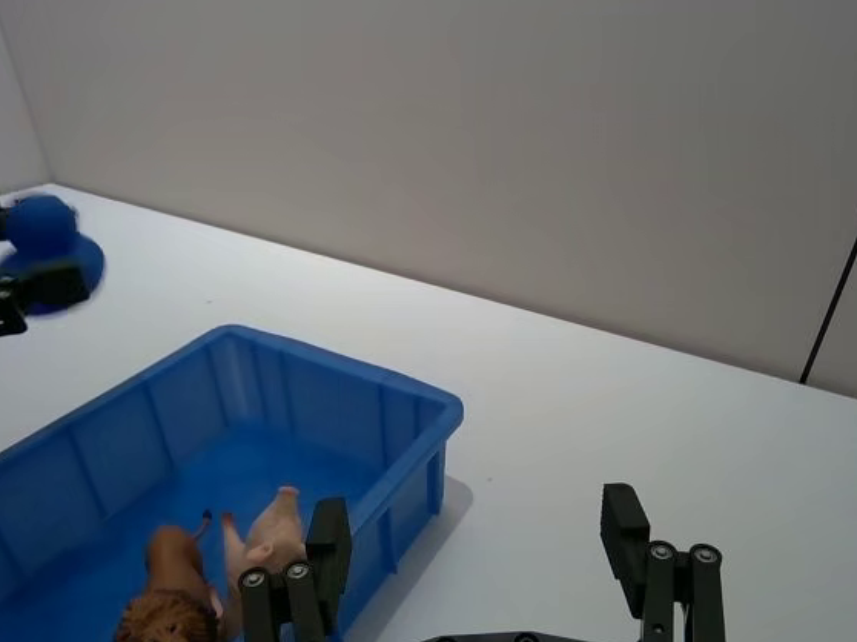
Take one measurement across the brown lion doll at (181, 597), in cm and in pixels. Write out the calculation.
Real size ≈ 3.6 cm
Opposite edges: (128, 604), (216, 593)
Apparent size = sqrt((216 - 128)^2 + (604 - 593)^2) = 89 px
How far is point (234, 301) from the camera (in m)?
0.564
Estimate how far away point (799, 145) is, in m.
0.401
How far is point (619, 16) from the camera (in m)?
0.418
